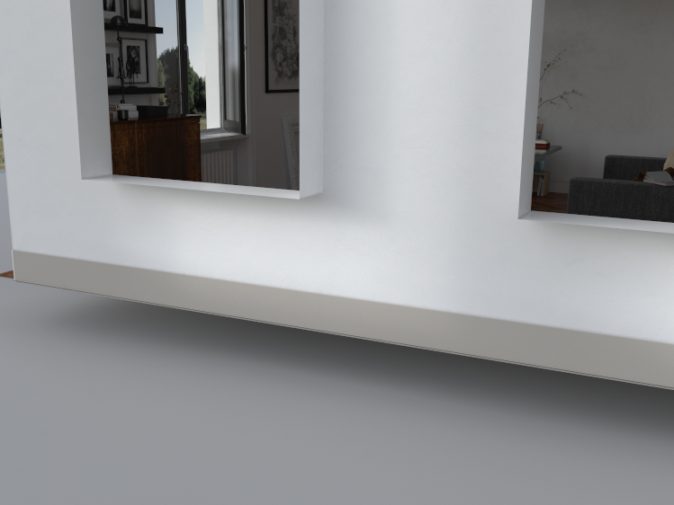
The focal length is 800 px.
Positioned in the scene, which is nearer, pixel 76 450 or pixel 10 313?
pixel 76 450

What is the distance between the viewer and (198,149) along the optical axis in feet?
23.2

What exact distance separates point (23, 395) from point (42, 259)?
1.34m

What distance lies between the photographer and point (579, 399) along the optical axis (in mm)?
5018

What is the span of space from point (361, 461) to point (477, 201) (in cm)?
157

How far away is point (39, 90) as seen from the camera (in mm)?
5725

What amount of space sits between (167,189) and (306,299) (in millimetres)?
1229

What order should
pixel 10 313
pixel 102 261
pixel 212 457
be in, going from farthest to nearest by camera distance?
pixel 10 313, pixel 102 261, pixel 212 457

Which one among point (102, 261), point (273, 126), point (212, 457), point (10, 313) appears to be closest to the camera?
point (212, 457)

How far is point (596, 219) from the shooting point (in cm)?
410

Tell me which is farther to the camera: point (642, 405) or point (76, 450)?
point (642, 405)

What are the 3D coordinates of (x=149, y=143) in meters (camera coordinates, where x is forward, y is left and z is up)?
(6.40, 1.49, 0.87)

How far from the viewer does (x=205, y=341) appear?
6059mm

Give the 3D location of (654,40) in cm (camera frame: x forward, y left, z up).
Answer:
(1014, -407, 271)

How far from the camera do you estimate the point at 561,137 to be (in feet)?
35.7

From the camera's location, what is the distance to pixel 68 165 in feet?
18.9

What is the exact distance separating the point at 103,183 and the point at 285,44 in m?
4.44

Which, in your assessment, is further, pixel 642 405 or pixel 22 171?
pixel 22 171

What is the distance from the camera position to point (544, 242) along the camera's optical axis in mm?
4352

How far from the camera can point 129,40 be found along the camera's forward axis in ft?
23.1

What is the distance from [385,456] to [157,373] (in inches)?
74.5

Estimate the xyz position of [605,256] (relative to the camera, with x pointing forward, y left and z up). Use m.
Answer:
(4.22, -1.43, -0.02)

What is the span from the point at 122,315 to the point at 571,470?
3.98m
